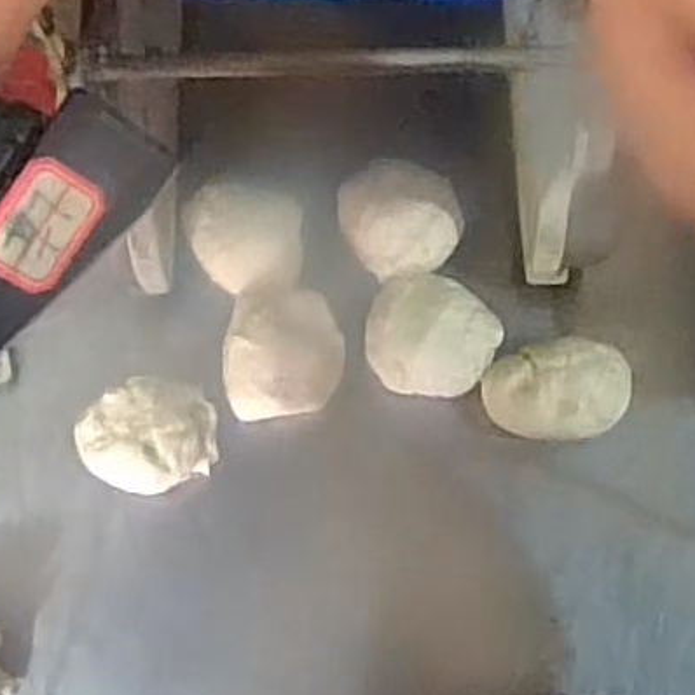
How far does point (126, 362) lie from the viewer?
604 mm

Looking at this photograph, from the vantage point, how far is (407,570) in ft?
1.883

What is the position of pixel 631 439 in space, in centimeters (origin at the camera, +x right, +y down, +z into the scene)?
(16.2, 5.2, 59.2)

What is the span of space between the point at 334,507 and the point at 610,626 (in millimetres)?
162

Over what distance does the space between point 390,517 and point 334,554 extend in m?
0.036

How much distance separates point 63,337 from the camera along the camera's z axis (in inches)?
23.61

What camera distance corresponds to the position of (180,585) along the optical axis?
575 mm

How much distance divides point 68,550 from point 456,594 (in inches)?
8.27

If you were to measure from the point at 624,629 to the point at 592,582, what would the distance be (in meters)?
0.029

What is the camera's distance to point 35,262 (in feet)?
0.803

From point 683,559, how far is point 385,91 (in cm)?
32.0

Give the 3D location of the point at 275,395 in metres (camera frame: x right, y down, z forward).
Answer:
(-0.039, 0.025, 0.562)

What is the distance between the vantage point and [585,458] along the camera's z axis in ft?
1.930

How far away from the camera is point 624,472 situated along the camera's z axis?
588 millimetres

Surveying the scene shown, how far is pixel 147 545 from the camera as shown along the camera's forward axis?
57.8 cm

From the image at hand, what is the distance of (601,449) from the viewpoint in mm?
590

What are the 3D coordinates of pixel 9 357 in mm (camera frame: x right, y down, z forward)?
(-190, 5, 598)

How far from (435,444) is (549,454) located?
0.210 feet
